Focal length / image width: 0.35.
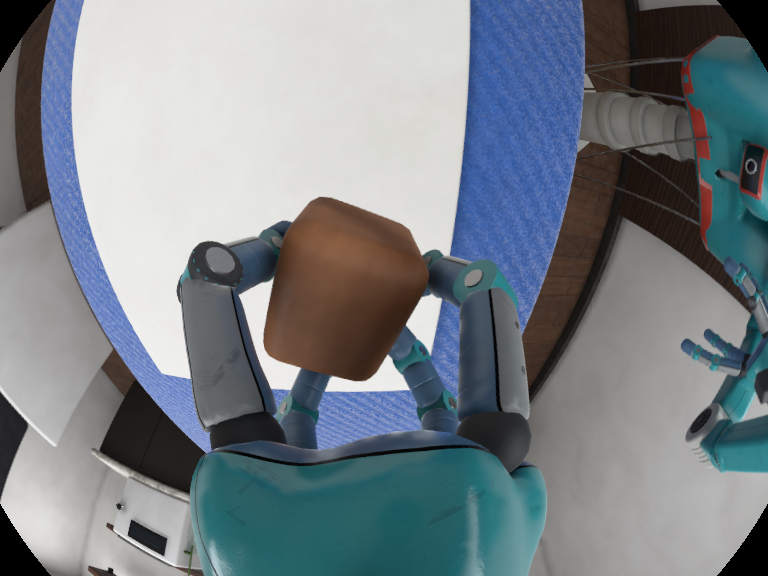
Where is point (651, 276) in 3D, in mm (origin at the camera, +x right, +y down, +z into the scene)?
(1353, -58, 853)

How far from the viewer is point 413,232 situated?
30.8cm

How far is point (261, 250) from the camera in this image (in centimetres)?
7.3

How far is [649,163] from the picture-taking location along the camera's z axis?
0.715m

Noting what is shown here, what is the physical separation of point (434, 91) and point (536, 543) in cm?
32.0

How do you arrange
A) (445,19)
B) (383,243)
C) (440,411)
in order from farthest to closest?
1. (445,19)
2. (440,411)
3. (383,243)

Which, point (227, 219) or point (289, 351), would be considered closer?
point (289, 351)

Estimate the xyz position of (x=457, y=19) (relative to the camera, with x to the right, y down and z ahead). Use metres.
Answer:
(0.078, -0.283, 0.169)

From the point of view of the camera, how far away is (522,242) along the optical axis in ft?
1.111

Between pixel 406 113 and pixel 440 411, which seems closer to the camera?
pixel 440 411

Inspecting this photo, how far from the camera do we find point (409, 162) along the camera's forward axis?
0.263m

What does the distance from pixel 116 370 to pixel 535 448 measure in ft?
13.315

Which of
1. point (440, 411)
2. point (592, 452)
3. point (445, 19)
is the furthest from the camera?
point (592, 452)

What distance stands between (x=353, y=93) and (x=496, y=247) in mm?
264

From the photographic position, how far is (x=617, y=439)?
0.930 metres

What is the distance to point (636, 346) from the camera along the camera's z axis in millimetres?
937

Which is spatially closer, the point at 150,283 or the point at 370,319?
the point at 370,319

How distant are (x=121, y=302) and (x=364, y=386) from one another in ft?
1.674

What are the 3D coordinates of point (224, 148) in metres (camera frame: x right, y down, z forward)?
(-0.180, -0.157, 0.233)

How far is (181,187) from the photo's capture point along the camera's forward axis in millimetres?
248

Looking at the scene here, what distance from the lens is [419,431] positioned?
3.6 cm

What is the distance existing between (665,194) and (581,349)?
1118 millimetres

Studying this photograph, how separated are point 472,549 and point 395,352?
9.9 centimetres
